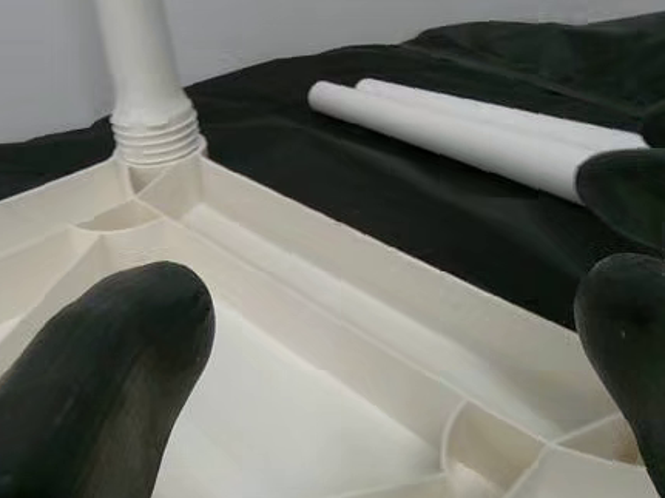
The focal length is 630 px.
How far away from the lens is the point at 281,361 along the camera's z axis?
31.1 centimetres

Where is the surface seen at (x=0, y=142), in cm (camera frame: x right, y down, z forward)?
(-27.7, -8.9, 52.6)

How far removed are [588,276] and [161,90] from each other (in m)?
0.34

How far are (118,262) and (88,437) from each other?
0.29 metres

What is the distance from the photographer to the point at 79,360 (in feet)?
0.22

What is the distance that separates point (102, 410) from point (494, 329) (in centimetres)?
23.3

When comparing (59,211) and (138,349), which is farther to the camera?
(59,211)

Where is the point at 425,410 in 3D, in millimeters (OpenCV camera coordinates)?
(38, 66, 254)

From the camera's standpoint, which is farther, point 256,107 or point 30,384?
point 256,107

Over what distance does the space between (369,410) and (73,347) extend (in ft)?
0.73

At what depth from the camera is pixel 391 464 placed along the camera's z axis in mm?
253

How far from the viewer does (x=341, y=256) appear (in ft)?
1.12

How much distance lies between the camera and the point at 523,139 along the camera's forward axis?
0.41 meters

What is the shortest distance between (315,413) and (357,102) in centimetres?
30.2

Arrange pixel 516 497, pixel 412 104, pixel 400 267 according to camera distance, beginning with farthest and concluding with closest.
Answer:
pixel 412 104 > pixel 400 267 > pixel 516 497

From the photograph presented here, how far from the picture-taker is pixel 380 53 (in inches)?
28.30

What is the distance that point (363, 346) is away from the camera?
0.27m

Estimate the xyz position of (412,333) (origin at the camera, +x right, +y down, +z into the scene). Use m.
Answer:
(0.040, 0.042, 0.309)

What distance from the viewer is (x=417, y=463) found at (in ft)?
0.82

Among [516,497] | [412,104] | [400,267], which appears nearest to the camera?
[516,497]

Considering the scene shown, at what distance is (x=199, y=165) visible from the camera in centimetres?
40.6

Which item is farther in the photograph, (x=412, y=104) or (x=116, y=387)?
(x=412, y=104)

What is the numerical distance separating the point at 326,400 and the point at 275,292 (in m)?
0.06
